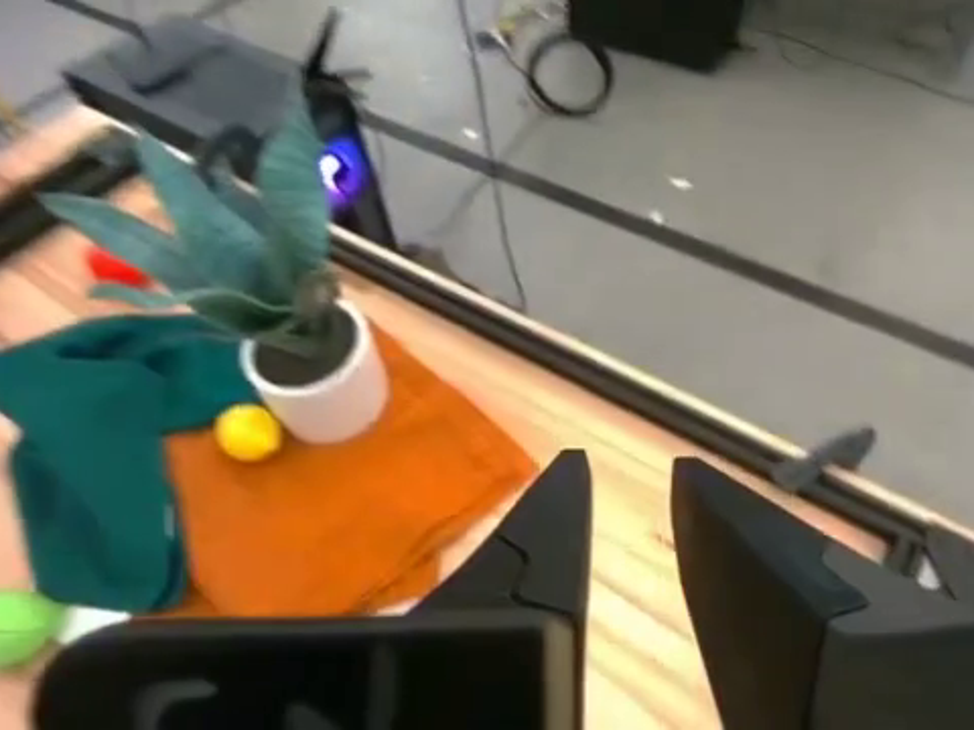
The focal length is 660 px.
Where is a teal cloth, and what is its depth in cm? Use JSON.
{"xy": [120, 382], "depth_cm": 53.7}
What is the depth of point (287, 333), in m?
0.426
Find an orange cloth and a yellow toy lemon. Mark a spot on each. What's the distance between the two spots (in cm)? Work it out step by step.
Orange cloth: pixel (323, 526), depth ≈ 47.8 cm
Yellow toy lemon: pixel (246, 426), depth ≈ 50.4 cm
Offset in the image plane ≈ 9.9 cm
Depth offset = 50.4 − 47.8 = 2.6 cm
Straight-line distance = √(offset in the image plane² + depth offset²) = √(9.9² + 2.6²) = 10.2 cm
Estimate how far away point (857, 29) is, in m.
2.618
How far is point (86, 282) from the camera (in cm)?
65.4
